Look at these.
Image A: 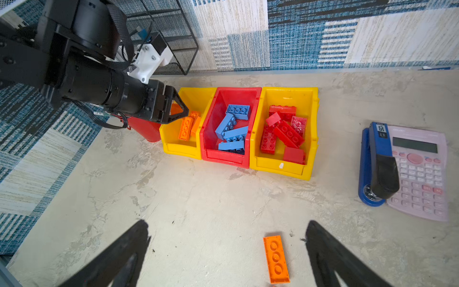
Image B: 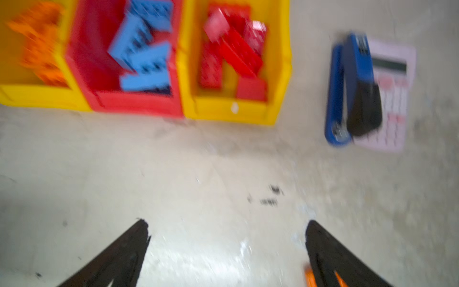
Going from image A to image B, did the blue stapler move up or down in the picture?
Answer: up
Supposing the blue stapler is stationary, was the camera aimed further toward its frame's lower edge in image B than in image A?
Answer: yes
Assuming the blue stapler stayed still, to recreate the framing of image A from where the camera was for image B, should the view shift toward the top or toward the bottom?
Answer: toward the top
